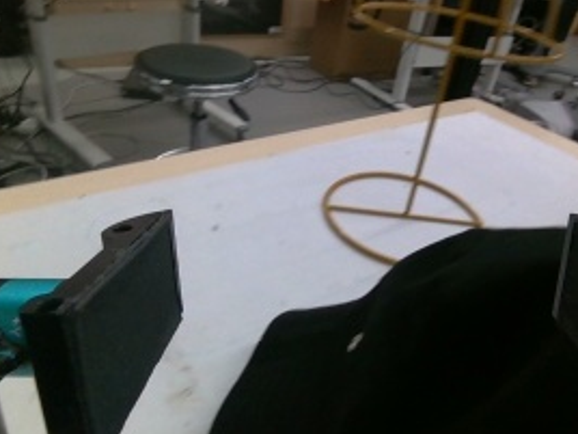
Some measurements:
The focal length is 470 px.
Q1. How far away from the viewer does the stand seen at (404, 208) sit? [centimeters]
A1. That's 46.0cm.

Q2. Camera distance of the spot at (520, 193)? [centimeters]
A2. Depth: 51.9cm.

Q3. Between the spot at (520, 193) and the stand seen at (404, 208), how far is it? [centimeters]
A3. About 16.4cm, straight-line.

